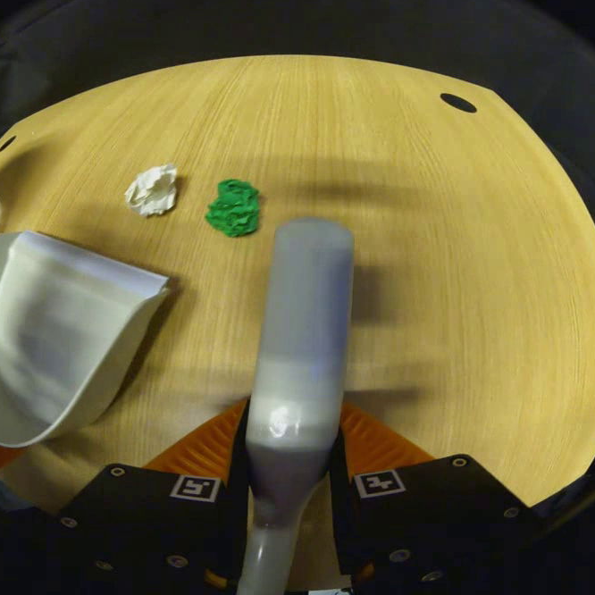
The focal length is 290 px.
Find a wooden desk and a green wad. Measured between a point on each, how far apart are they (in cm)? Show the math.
Wooden desk: at (462, 246), depth ≈ 17.2 cm
Green wad: at (233, 207), depth ≈ 18.0 cm
Gap in the image plane ≈ 16.1 cm
Depth gap = 18.0 − 17.2 = 0.8 cm
Total distance = √(gap in the image plane² + depth gap²) = √(16.1² + 0.8²) = 16.1 cm
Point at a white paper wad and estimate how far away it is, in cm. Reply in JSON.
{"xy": [152, 188], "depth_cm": 18.7}
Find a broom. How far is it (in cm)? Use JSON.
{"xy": [300, 336], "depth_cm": 11.0}
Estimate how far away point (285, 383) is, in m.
0.11
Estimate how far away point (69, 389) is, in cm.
16.5
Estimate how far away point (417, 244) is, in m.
0.18
